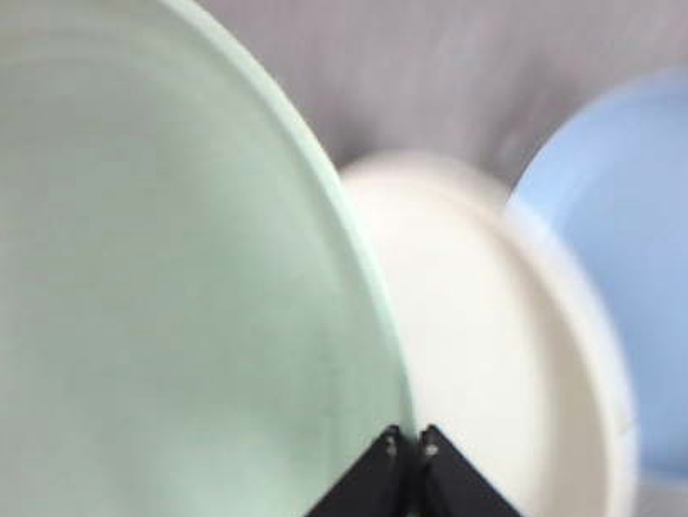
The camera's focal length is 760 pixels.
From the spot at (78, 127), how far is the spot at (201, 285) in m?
around 0.042 meters
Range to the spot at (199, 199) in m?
around 0.161 meters
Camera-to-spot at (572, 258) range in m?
around 0.409 meters
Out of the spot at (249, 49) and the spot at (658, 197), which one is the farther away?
the spot at (249, 49)
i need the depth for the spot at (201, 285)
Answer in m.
around 0.168 meters
